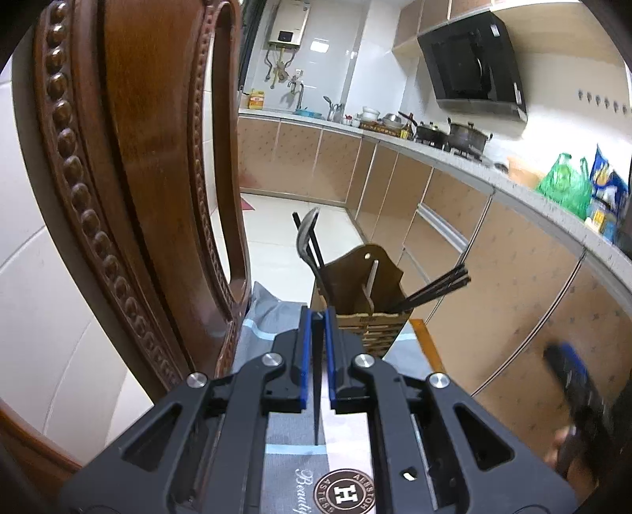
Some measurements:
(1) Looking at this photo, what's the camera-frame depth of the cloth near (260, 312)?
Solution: 0.43 m
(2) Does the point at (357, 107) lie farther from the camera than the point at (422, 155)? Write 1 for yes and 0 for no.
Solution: 1
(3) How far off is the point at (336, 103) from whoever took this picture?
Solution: 2.19 m
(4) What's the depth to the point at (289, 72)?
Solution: 2.03 m
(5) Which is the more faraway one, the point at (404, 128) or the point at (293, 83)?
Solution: the point at (293, 83)
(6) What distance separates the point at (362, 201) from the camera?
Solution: 1.89 m
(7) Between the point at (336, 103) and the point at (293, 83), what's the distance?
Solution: 0.51 m
